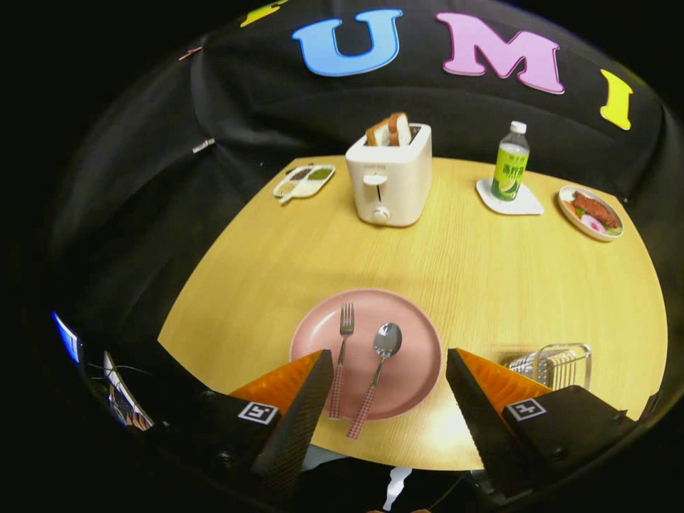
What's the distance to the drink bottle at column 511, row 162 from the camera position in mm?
Approx. 320 mm
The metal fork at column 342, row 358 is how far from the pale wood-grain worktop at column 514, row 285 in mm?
Approx. 287 mm
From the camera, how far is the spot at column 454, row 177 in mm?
Approx. 526 mm
